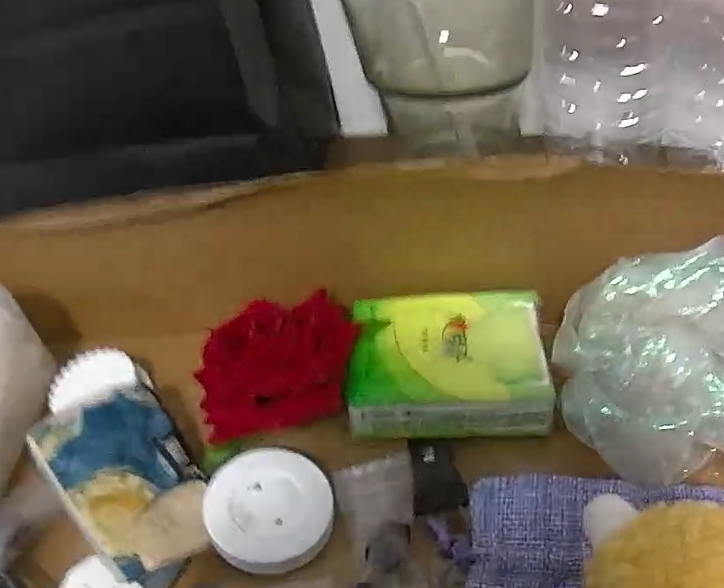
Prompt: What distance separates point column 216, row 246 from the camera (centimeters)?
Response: 23.4 centimeters

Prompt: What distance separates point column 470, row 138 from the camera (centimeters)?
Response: 29.2 centimeters

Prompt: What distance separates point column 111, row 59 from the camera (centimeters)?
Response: 23.9 centimeters

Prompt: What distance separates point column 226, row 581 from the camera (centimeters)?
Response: 18.3 centimeters

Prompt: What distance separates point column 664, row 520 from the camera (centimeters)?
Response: 13.4 centimeters

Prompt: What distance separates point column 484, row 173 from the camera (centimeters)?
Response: 20.3 centimeters

